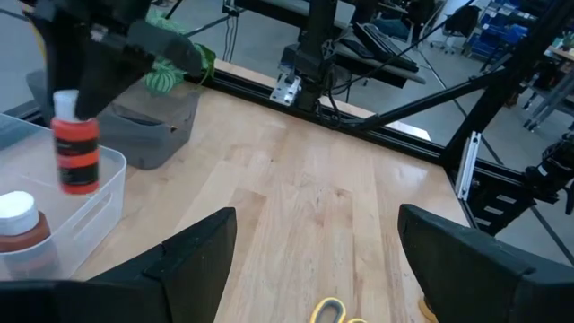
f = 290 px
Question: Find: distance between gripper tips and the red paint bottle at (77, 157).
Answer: I'd put it at 26.1 cm.

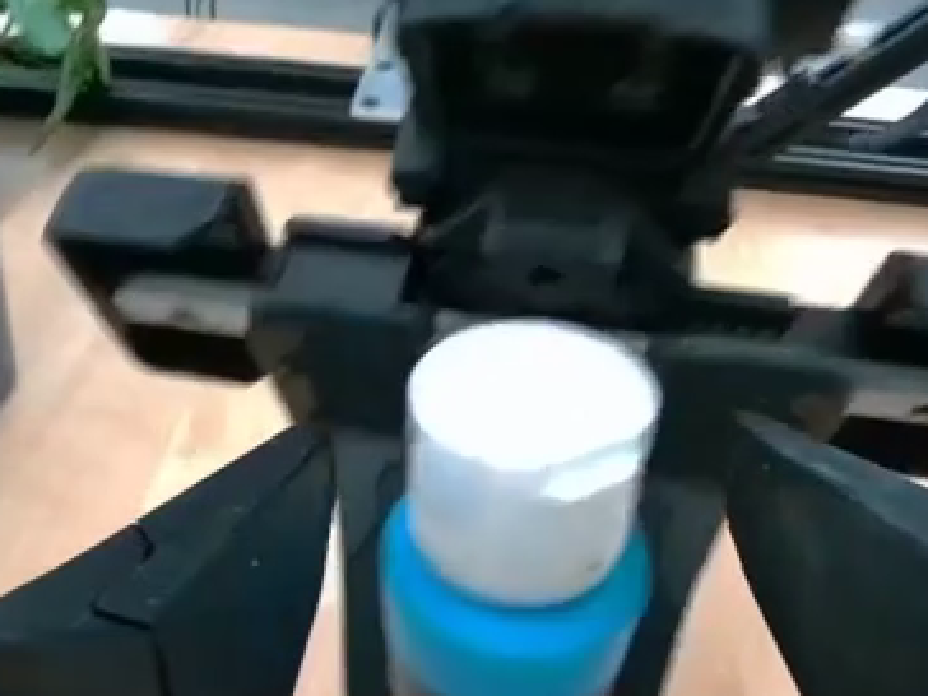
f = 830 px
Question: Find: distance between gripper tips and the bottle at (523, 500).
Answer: I'd put it at 2.8 cm.

